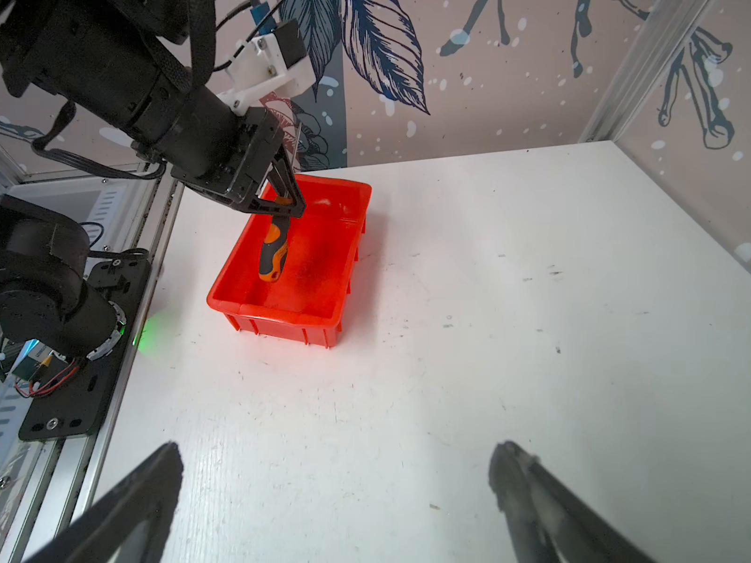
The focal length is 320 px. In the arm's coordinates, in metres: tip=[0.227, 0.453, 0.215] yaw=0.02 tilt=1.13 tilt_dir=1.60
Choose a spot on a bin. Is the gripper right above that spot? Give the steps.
Bin: at (280, 313)
Spot straight below the gripper: (338, 508)
Error right in the image ≈ -0.052 m
Error up in the image ≈ 0.137 m
Image right, in the arm's axes = (cos(yaw), sin(yaw)) = (cos(0.02), sin(0.02)) = (1.000, 0.020)
Image up, in the arm's axes = (-sin(yaw), cos(yaw)) = (-0.020, 1.000)
Move = error right · image right + error up · image up = -0.052 · (1.000, 0.020) + 0.137 · (-0.020, 1.000) = (-0.055, 0.136) m
New position = tip + move = (0.227, 0.453) + (-0.055, 0.136) = (0.172, 0.589) m
Length of the move = √((-0.055)² + 0.136²) = 0.147 m
Lined up (within 0.02 m)? 0.147 ≥ 0.02, so no
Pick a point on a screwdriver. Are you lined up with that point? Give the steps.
Screwdriver: at (273, 249)
Spot straight below the gripper: (338, 508)
Error right in the image ≈ -0.061 m
Error up in the image ≈ 0.187 m
Image right, in the arm's axes = (cos(yaw), sin(yaw)) = (cos(0.02), sin(0.02)) = (1.000, 0.020)
Image up, in the arm's axes = (-sin(yaw), cos(yaw)) = (-0.020, 1.000)
Move = error right · image right + error up · image up = -0.061 · (1.000, 0.020) + 0.187 · (-0.020, 1.000) = (-0.065, 0.186) m
New position = tip + move = (0.227, 0.453) + (-0.065, 0.186) = (0.162, 0.639) m
Length of the move = √((-0.065)² + 0.186²) = 0.197 m
Lined up (within 0.02 m)? 0.197 ≥ 0.02, so no
